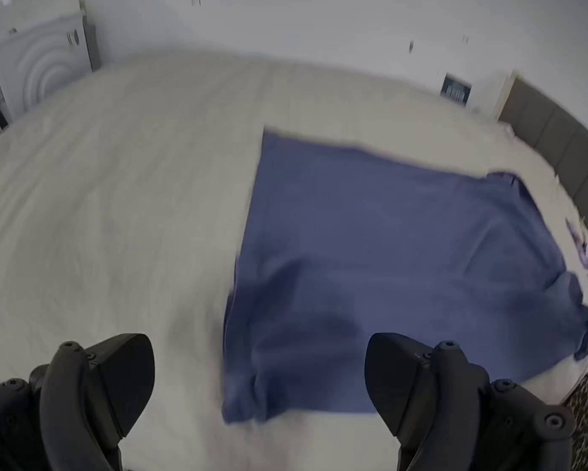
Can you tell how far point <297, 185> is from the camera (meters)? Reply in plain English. From where the picture was taken, point <297, 185> is about 0.289 m away.
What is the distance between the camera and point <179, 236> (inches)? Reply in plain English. Looking through the camera, point <179, 236> is about 8.7 in away.
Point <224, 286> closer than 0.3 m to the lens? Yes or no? yes
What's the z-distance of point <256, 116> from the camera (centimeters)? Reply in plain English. The camera sees point <256, 116> at a depth of 38.8 cm.
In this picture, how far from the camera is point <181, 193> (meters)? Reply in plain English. Point <181, 193> appears at a camera distance of 0.255 m.
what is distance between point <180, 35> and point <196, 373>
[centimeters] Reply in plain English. The actual distance between point <180, 35> and point <196, 373> is close to 128.4 cm.
